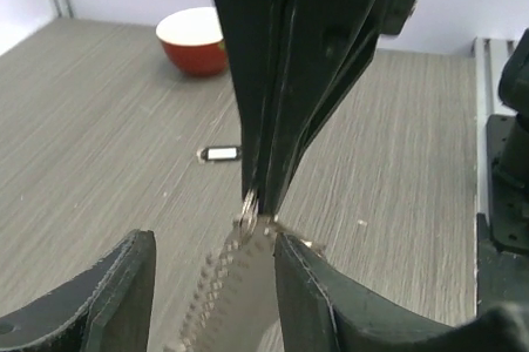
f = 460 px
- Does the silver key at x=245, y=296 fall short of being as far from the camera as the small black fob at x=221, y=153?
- Yes
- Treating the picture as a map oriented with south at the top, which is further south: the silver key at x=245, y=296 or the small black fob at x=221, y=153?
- The small black fob
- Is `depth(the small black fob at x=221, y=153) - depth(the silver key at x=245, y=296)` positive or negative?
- Positive
